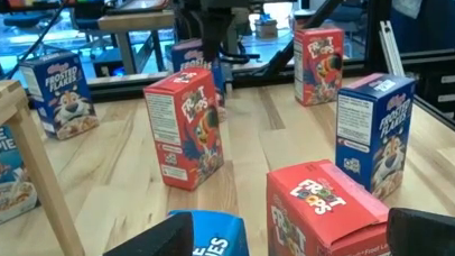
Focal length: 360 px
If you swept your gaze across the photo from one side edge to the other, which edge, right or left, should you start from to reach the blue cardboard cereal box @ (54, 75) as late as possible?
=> right
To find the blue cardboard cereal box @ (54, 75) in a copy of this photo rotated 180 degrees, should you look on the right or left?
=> right
